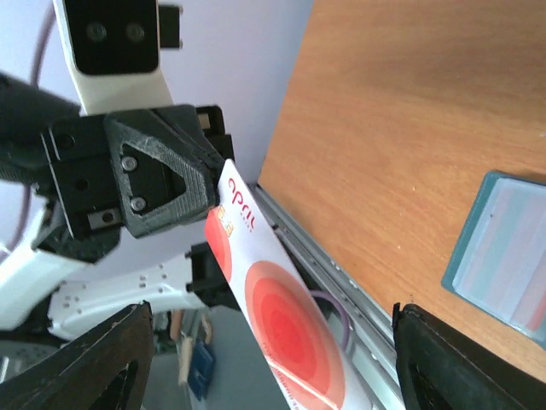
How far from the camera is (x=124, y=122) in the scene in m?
0.15

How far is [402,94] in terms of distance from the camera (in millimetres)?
368

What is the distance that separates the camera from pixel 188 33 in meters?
0.60

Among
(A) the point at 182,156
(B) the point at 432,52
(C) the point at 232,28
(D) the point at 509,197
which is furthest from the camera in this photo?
(C) the point at 232,28

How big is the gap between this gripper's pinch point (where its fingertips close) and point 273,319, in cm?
2.1

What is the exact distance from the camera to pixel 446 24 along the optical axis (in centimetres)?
32.8

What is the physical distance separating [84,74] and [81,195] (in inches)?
2.38

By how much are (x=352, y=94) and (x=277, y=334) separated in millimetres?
399

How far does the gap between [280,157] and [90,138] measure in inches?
18.27

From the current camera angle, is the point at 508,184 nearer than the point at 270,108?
Yes

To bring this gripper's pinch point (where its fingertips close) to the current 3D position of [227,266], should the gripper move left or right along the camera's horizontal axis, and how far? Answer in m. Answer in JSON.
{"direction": "left", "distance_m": 0.018}

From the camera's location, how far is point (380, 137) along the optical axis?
1.275ft

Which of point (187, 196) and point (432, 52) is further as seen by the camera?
point (432, 52)

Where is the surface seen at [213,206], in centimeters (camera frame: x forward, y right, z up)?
(12.9, -2.2, -0.1)

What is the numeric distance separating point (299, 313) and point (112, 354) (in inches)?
2.14

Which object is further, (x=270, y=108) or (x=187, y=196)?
(x=270, y=108)

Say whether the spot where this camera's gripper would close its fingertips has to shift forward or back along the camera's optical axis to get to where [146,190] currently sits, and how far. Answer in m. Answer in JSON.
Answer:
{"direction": "forward", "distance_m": 0.075}

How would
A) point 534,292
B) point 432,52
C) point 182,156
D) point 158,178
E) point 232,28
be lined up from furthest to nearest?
point 232,28 > point 432,52 > point 534,292 > point 158,178 > point 182,156

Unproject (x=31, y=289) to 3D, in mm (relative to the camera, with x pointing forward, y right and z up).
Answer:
(346, -249, -91)

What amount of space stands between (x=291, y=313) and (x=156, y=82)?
0.14 m

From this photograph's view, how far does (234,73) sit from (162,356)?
853 millimetres

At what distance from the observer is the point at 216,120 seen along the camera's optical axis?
21.6cm

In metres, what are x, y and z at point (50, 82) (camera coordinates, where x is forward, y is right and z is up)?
(0.535, -0.354, 0.193)

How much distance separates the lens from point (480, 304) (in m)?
0.25

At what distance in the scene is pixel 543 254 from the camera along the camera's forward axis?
0.717ft

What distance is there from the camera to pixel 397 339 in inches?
3.88

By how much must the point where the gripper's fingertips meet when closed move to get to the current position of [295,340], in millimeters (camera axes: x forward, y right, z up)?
(14, 8, -11)
